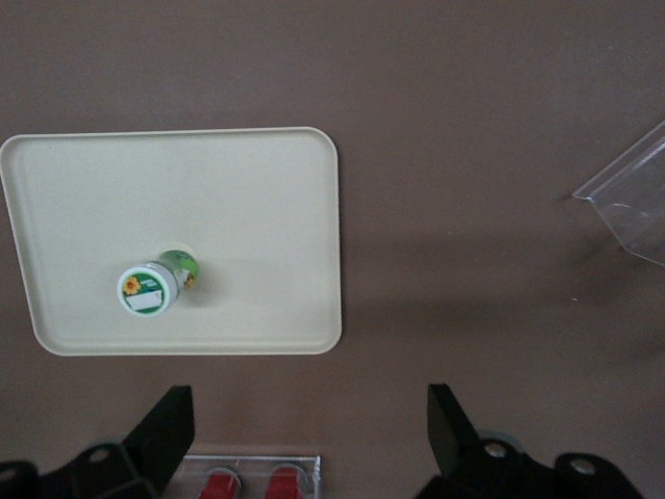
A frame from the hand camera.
The camera sees the surface at (485, 251) at a depth of 47.0cm.
The camera sees the surface at (155, 436) at a depth of 11.0cm.
The camera sees the surface at (73, 292) at a depth of 49.6cm.
The camera sees the surface at (67, 207) at a depth of 47.1cm.
